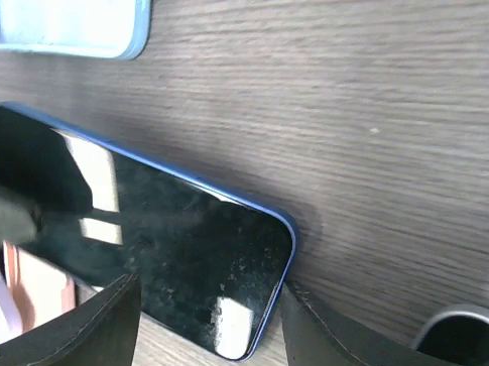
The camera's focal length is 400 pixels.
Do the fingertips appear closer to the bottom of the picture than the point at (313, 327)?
no
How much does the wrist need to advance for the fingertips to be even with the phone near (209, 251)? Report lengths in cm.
roughly 1.3 cm
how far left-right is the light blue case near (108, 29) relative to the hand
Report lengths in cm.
5.1 cm to the left
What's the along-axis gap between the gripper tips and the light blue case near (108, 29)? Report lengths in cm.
roughly 12.3 cm
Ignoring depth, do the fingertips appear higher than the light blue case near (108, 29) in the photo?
no
